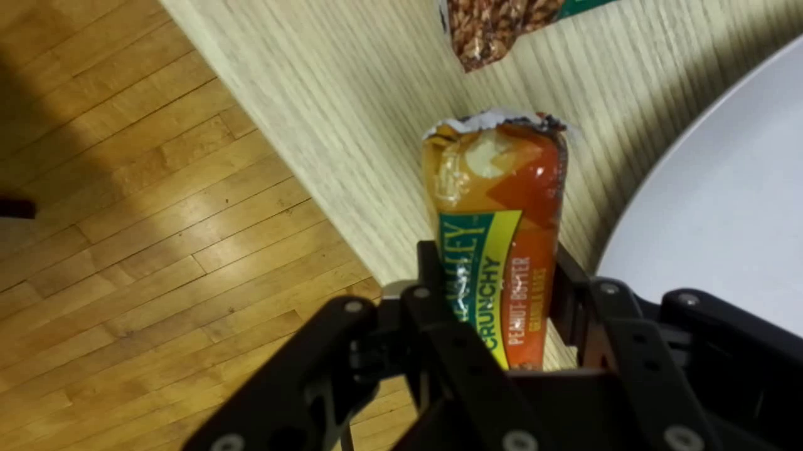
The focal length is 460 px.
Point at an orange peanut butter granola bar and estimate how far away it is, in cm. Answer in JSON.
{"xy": [501, 169], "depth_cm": 12.1}
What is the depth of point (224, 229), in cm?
105.7
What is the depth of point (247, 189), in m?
1.01
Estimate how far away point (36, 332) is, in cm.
120.6
